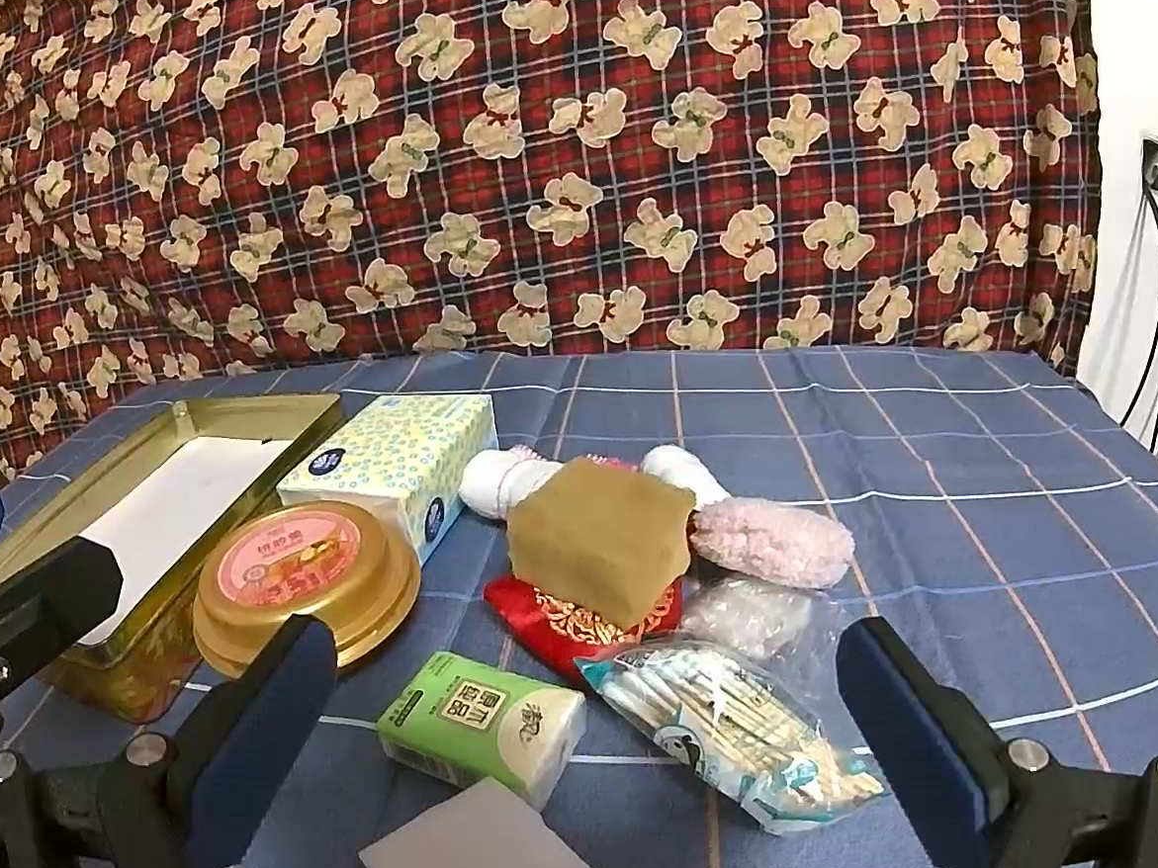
### would the dotted tissue box at (399,458) travel farther from the camera or closer to it on its way to the green tissue pack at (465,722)?
Closer.

### Which direction, right or left, gets the tan sponge block at (602,539) over to the dotted tissue box at (399,458)?
Left.

### Moving the green tissue pack toward the tan sponge block at (602,539): up or down, as seen in the picture?
Up.

### Does the tan sponge block at (602,539) measure less than 10 cm in width?
Yes.

### With the green tissue pack as the fixed target, is the dotted tissue box at (399,458) moved down or up in the image?
Down.

